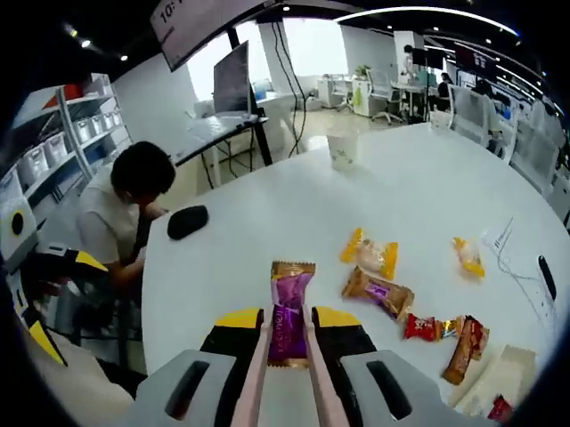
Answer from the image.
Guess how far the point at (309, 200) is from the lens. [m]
0.346
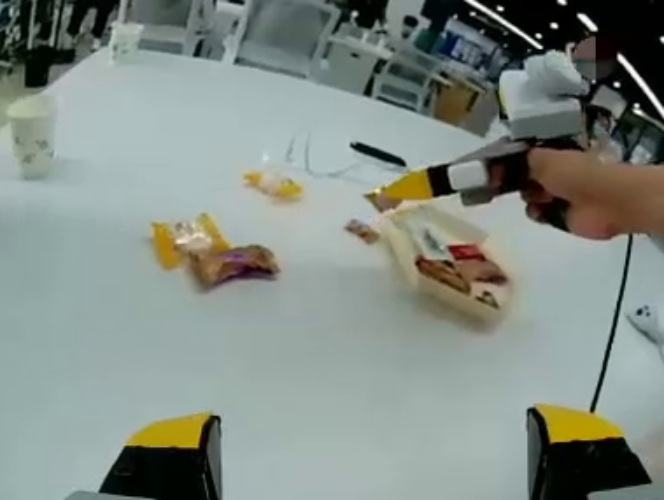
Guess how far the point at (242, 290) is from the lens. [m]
0.342
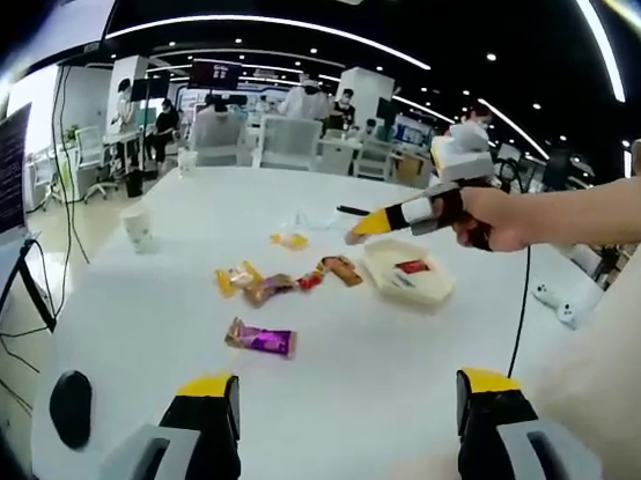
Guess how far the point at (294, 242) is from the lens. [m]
0.519
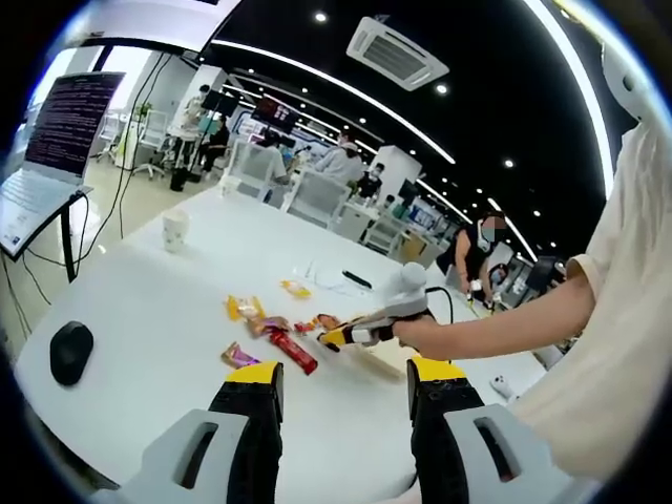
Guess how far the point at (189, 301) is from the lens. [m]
0.330
